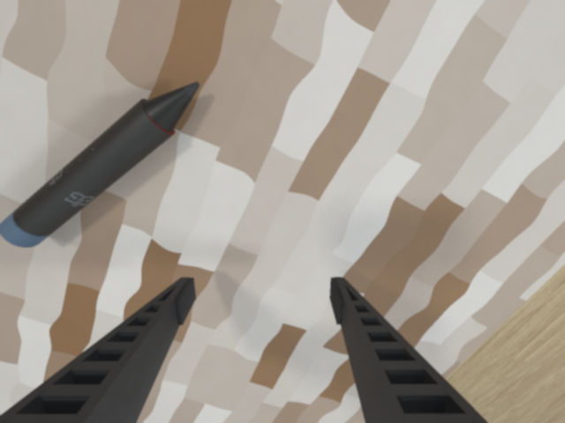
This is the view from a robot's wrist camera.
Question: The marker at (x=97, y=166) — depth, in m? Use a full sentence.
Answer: Relative to the camera, the marker at (x=97, y=166) sits at a depth of 0.117 m.

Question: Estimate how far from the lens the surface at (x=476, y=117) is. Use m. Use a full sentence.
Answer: The surface at (x=476, y=117) sits 0.133 m from the camera.

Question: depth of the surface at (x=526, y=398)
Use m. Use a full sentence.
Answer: The camera's distance to the surface at (x=526, y=398) comes out to 1.632 m.

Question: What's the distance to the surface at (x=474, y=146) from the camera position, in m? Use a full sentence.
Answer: From the viewpoint of this photo, the surface at (x=474, y=146) is 0.139 m away.

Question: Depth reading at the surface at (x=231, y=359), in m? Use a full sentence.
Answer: The surface at (x=231, y=359) appears at a camera distance of 0.194 m.

